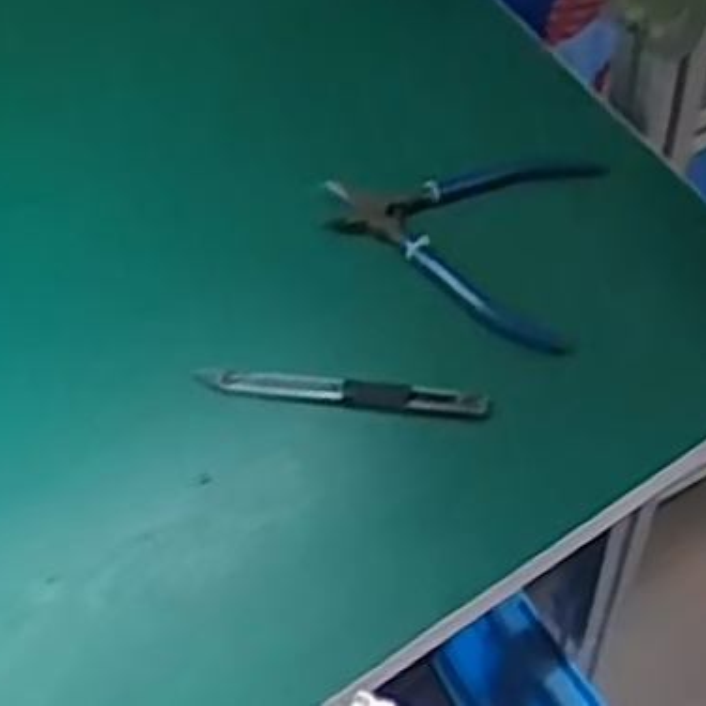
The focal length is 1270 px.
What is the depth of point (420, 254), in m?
0.65
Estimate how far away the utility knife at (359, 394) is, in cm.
60.8
